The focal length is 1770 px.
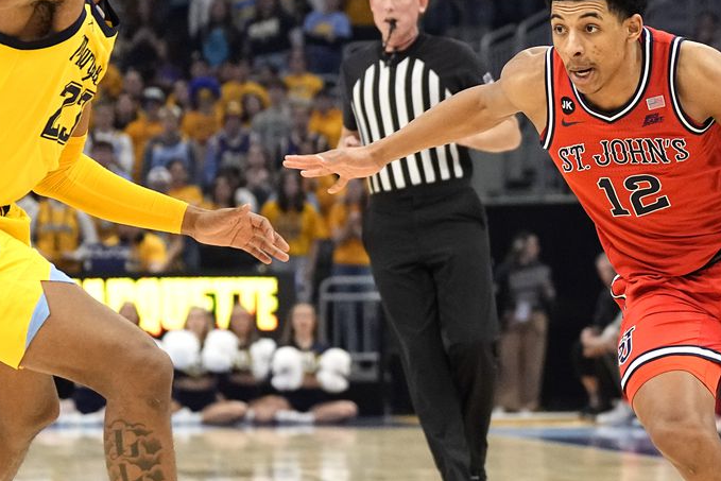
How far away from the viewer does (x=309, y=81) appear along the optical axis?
18170 mm

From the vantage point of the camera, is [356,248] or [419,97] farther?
[356,248]

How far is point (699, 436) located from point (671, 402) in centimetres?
13

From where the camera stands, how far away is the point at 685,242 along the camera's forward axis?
5279mm

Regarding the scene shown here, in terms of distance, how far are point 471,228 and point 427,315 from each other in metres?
0.41

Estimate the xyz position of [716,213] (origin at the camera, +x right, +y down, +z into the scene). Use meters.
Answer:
(1.06, -0.08, 5.25)

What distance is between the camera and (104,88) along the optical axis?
726 inches

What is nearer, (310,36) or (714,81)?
(714,81)

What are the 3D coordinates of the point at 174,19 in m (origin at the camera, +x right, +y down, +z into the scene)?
(-2.20, -2.62, 21.05)

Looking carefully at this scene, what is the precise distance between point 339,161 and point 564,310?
37.9 ft

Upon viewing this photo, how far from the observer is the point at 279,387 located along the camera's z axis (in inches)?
586

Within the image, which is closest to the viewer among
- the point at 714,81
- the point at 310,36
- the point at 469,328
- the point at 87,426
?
the point at 714,81

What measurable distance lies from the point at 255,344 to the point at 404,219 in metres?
7.68

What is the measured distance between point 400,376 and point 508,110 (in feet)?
36.1

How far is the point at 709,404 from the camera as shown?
16.0 ft

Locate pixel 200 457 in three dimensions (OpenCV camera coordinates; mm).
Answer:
(-1038, 1402, 11468)

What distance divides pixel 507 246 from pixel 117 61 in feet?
19.5

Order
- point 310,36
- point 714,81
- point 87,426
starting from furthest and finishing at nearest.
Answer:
point 310,36 → point 87,426 → point 714,81

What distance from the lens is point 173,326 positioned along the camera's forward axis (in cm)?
1477

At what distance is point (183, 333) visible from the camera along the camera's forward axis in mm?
14553

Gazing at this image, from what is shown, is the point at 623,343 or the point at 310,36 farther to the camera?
the point at 310,36

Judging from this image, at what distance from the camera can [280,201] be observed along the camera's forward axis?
15750mm

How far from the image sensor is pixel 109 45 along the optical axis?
15.5 feet
